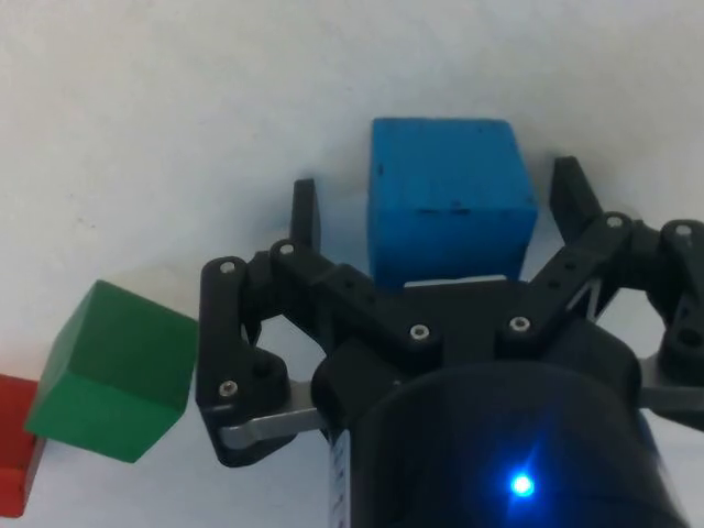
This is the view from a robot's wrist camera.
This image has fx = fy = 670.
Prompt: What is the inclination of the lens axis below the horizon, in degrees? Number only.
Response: 47

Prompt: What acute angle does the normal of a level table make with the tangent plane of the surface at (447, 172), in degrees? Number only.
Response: 2

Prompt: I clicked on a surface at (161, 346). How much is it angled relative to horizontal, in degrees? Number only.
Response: 89

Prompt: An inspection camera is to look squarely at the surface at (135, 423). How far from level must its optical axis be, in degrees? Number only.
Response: 89

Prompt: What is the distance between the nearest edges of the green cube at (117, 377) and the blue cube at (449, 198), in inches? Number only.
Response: 4.2

